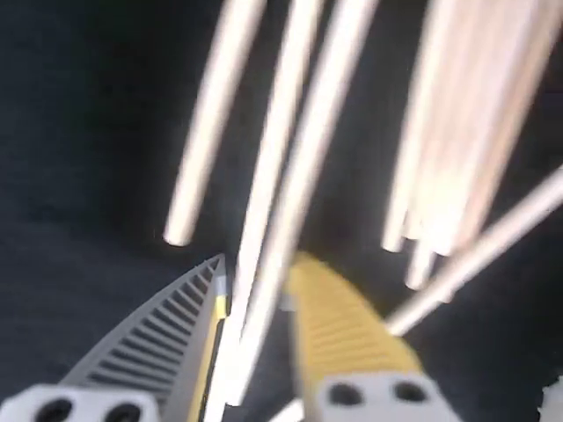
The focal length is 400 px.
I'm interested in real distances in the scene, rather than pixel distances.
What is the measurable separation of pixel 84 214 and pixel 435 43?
0.099m

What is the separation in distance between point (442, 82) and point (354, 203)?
38 millimetres

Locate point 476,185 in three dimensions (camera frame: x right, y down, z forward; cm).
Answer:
(5.8, -0.6, 11.3)

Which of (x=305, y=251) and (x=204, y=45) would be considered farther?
(x=305, y=251)

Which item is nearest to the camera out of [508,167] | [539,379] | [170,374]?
[170,374]

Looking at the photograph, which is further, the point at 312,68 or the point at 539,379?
the point at 539,379

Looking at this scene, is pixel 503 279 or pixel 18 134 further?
pixel 503 279

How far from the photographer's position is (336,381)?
0.253 ft

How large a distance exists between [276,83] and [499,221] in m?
0.078

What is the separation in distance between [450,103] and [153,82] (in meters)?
0.074

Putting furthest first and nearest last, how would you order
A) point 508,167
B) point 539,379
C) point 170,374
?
1. point 539,379
2. point 508,167
3. point 170,374

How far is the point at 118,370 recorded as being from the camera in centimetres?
8.1

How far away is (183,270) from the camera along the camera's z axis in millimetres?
118

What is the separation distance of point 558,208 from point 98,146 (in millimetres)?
130

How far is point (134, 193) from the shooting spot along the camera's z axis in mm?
106

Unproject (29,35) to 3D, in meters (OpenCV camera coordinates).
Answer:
(-0.053, -0.037, 0.087)

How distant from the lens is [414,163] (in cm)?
10.9

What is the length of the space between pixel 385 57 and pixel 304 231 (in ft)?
0.166

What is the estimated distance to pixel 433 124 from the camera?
0.343 feet

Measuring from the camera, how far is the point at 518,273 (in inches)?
5.06

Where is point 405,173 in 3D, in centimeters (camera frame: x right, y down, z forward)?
(3.7, -0.9, 11.0)

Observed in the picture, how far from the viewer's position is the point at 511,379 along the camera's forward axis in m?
0.153

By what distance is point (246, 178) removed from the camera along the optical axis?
0.353 ft
